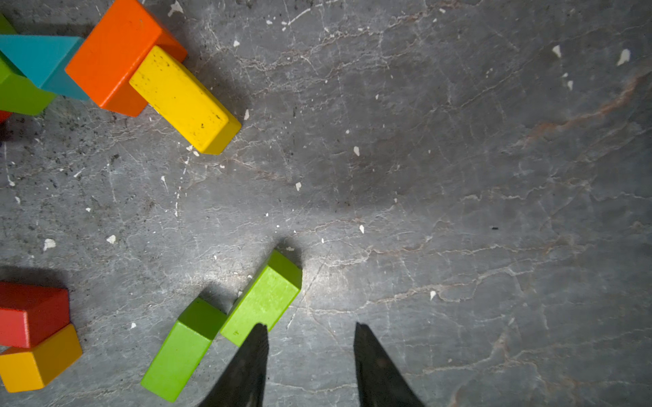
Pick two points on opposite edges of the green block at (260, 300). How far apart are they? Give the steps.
True size ~ 3.0 cm
Edge pixels: (246, 290), (281, 315)
Apparent size = sqrt((281 - 246)**2 + (315 - 290)**2) = 43 px
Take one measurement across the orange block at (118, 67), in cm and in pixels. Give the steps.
True size ~ 6.0 cm
Edge pixels: (92, 100), (157, 20)
Apparent size = sqrt((157 - 92)**2 + (100 - 20)**2) = 103 px
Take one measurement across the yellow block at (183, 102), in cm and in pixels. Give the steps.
True size ~ 3.0 cm
Edge pixels: (167, 120), (201, 84)
Apparent size = sqrt((201 - 167)**2 + (120 - 84)**2) = 50 px
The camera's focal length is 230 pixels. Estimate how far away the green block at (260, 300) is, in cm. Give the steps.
Distance from the camera = focal length * true size / apparent size = 230 * 3.0 / 43 = 16.0 cm
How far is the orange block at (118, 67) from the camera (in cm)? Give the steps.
Distance from the camera = focal length * true size / apparent size = 230 * 6.0 / 103 = 13.4 cm
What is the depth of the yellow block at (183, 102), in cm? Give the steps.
Distance from the camera = focal length * true size / apparent size = 230 * 3.0 / 50 = 13.8 cm
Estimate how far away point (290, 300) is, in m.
0.159
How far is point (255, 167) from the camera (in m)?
0.174
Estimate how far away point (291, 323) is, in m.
0.194
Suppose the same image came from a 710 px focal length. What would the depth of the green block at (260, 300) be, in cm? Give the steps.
Distance from the camera = focal length * true size / apparent size = 710 * 3.0 / 43 = 49.5 cm
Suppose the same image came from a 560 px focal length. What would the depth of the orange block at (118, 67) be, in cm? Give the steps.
Distance from the camera = focal length * true size / apparent size = 560 * 6.0 / 103 = 32.6 cm
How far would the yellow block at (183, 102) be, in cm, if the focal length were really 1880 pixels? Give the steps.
Distance from the camera = focal length * true size / apparent size = 1880 * 3.0 / 50 = 112.8 cm
